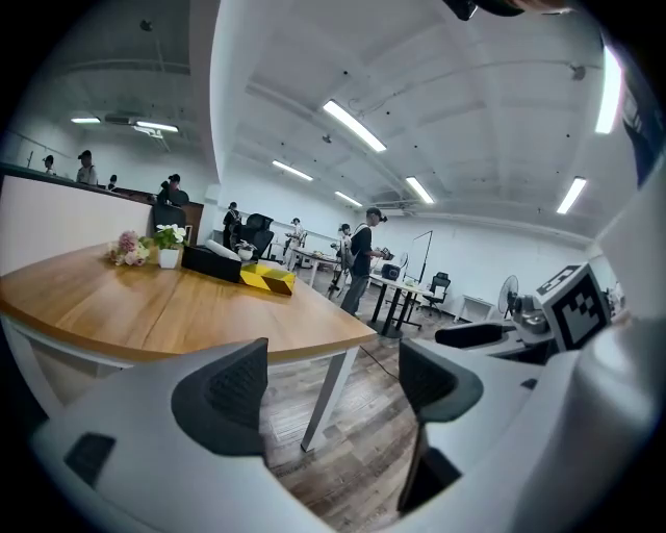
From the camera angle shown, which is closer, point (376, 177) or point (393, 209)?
point (376, 177)

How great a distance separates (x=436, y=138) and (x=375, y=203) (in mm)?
3370

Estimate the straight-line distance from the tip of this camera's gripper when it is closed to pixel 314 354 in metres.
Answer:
0.264

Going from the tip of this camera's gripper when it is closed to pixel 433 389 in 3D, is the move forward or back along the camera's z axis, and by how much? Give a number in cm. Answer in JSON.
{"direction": "back", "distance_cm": 6.0}

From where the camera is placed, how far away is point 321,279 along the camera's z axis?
14.734 ft

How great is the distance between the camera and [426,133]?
2292 millimetres

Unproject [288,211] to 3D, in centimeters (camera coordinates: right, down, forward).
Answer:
(-157.1, -182.6, 496.4)

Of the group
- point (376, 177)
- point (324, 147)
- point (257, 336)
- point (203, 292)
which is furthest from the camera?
point (376, 177)

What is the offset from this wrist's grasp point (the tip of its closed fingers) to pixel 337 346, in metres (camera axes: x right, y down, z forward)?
(-0.004, 0.133, 0.234)

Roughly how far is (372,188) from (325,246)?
2.644 metres

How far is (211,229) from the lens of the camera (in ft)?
12.349

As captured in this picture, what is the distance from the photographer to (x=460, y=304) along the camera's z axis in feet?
11.729

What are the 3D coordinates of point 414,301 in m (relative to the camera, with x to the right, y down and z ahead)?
(1.391, 0.617, 2.579)

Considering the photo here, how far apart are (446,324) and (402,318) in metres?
1.816

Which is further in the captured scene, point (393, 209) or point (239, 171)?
point (393, 209)

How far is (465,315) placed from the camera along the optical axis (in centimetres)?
340.5

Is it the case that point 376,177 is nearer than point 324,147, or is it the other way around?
point 324,147

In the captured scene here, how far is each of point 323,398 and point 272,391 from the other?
0.594 meters

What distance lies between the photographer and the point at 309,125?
2.684 metres

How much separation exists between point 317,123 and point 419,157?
2.425m

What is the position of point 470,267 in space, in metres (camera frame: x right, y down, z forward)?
(3.712, 0.013, 3.554)

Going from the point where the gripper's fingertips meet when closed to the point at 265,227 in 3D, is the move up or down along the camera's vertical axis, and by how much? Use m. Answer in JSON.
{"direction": "up", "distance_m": 0.495}

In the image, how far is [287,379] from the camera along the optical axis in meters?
0.943

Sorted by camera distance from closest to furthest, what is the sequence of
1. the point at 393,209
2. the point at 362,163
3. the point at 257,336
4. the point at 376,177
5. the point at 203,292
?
the point at 257,336 → the point at 203,292 → the point at 362,163 → the point at 376,177 → the point at 393,209

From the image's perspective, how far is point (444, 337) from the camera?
0.190 m

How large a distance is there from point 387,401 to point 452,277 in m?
4.233

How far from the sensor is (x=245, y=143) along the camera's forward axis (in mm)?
3280
